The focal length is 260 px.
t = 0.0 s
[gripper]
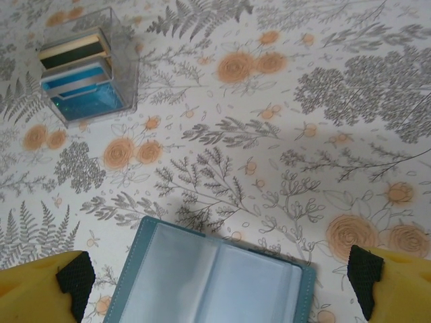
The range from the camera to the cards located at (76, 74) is 302 millimetres.
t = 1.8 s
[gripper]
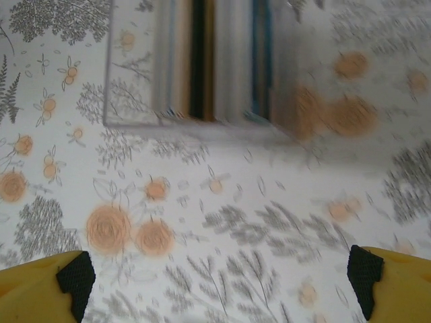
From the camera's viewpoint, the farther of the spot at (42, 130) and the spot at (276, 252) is the spot at (42, 130).
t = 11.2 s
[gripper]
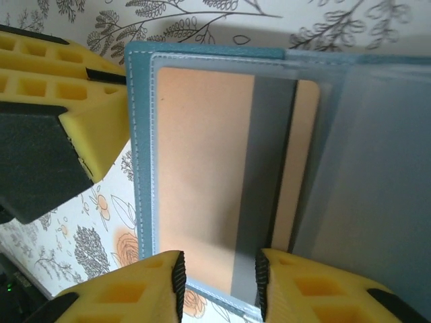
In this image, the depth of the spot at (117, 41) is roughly 127 millimetres.
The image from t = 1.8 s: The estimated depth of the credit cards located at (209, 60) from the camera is 153 millimetres.
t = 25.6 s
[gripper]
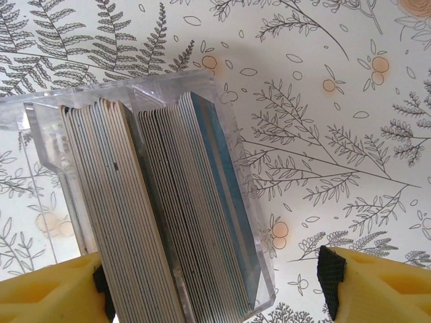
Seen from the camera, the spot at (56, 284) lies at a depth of 68 millimetres.
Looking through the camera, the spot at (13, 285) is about 66 millimetres away.
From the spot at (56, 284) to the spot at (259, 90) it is 138 millimetres.
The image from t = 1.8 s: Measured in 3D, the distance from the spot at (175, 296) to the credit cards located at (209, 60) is 171 millimetres.
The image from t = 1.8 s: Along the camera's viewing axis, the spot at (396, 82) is 184 millimetres out.
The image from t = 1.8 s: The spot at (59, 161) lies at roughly 232 millimetres from the camera.
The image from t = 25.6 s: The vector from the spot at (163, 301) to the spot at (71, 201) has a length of 88 millimetres.
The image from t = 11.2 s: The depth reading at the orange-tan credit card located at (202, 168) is 96 millimetres.
